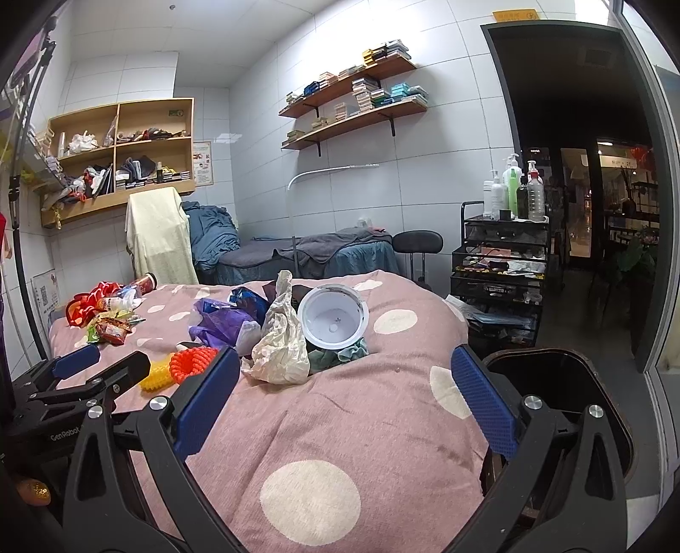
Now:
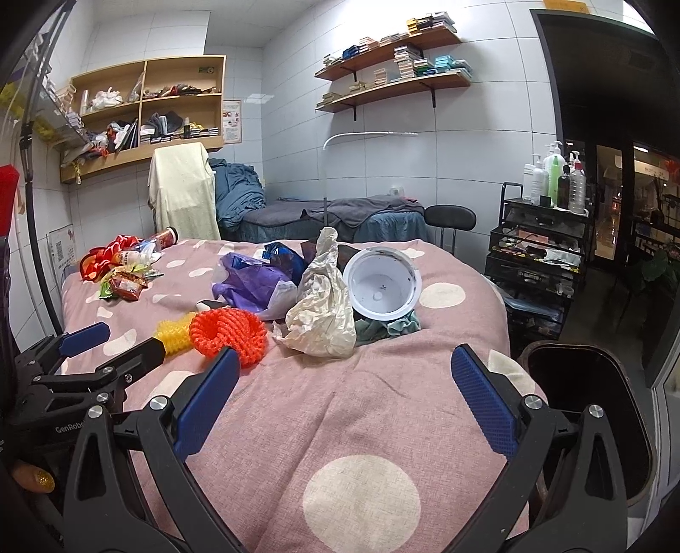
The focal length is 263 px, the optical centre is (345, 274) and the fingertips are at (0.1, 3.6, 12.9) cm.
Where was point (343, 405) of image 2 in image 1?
[293, 420]
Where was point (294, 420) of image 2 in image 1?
[253, 434]
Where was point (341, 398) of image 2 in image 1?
[292, 415]
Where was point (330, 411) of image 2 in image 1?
[283, 426]
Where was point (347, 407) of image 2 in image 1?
[297, 422]
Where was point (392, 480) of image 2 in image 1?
[334, 479]
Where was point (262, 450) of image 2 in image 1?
[229, 458]
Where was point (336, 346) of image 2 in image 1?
[292, 374]
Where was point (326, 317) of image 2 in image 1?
[279, 350]
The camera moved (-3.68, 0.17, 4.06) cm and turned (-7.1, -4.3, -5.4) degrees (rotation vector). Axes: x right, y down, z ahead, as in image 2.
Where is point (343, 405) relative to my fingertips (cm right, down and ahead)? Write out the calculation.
Same point in image 1: (293, 420)
Lens distortion: too large to triangulate
Depth ≈ 17.0 cm
Right of the camera ≈ -0.1 cm
Down from the camera ≈ 9.2 cm
Offset = (right, down, depth) − fingertips = (-0.1, 9.2, 17.0) − (0.1, 3.6, 12.9) = (-0.2, 5.6, 4.1) cm
Is that point where the fingertips would close? no
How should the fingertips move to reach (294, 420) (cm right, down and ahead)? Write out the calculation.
Same point in image 1: (253, 434)
Lens distortion: too large to triangulate
Depth ≈ 15.5 cm
Right of the camera ≈ -3.4 cm
Down from the camera ≈ 9.9 cm
Offset = (right, down, depth) − fingertips = (-3.4, 9.9, 15.5) − (0.1, 3.6, 12.9) = (-3.5, 6.3, 2.6) cm
Is that point where the fingertips would close? no
